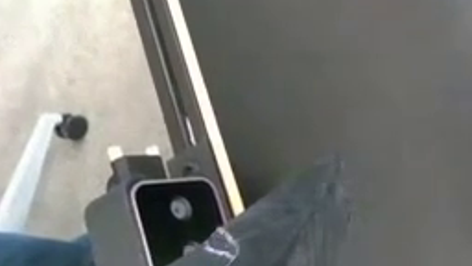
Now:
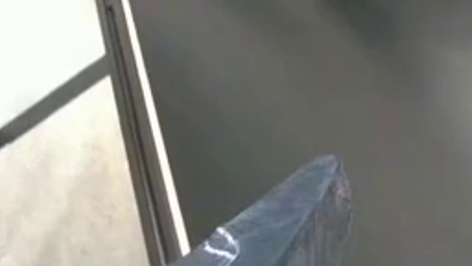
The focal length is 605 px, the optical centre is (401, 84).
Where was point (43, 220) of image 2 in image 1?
[26, 51]
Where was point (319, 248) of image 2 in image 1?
on the gripper
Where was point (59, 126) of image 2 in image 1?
out of view
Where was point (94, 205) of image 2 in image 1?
[77, 37]
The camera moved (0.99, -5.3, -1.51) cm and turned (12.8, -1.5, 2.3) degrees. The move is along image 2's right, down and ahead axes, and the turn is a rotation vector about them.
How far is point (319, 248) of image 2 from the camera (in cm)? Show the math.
In image 1: it moves with the camera, so can't triangulate
Depth ≈ 8.5 cm
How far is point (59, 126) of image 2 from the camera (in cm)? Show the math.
In image 1: out of view, so can't triangulate
Depth ≈ 161.8 cm
